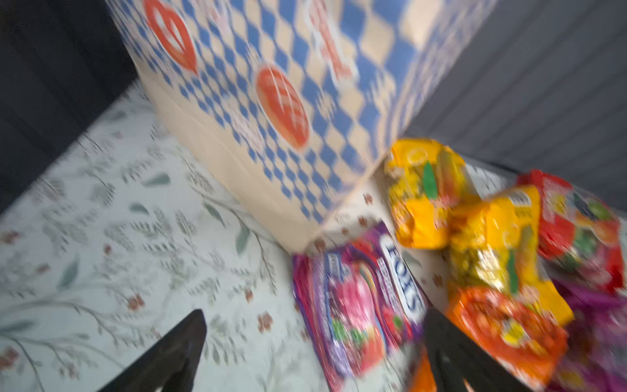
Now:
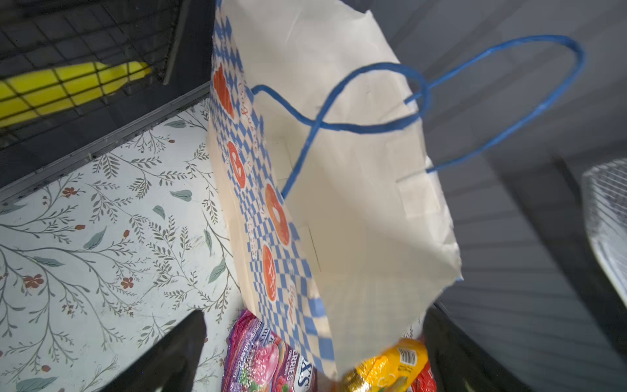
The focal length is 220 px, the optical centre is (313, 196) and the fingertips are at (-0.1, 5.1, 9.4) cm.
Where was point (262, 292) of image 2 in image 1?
[292, 170]
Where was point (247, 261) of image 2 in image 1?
[264, 184]
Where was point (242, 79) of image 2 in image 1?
out of view
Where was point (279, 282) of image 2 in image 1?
[297, 73]
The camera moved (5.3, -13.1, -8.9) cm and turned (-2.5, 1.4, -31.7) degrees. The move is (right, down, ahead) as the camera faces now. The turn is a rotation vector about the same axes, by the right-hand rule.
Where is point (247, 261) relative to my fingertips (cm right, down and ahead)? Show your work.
Same point in image 1: (264, 184)
Lens distortion: small
With the camera's turn undone = (264, 184) rotated by (2.5, -1.4, 31.7) degrees = (275, 149)
Disparity in y = 149 - 261 = -112 px
Pixels from centre = 149 - 196 = -47 px
Depth = (focal length × move down - pixels from centre × move ahead) / disparity = (220 × (-13.1) - (-47) × (-8.9)) / (-112) = (-2882 - 418.3) / (-112) = -3300.3 / (-112) = 29.5 cm
Right of the camera ≈ -8.8 cm
Down from the camera ≈ 8.2 cm
Offset = (right, down, depth) - fingertips = (-8.8, 8.2, 29.5) - (-0.1, 5.1, 9.4) = (-8.7, 3.1, 20.1) cm
Between the fingers? no
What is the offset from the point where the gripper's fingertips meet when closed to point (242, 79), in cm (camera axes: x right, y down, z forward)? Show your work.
Same point in image 1: out of view, so can't triangulate
Estimated depth ≈ 15.4 cm
Right of the camera ≈ -5.0 cm
Down from the camera ≈ -7.7 cm
Offset = (right, down, depth) - fingertips = (-5.0, -7.7, 15.4) - (-0.1, 5.1, 9.4) = (-4.9, -12.8, 6.0) cm
Between the fingers? no
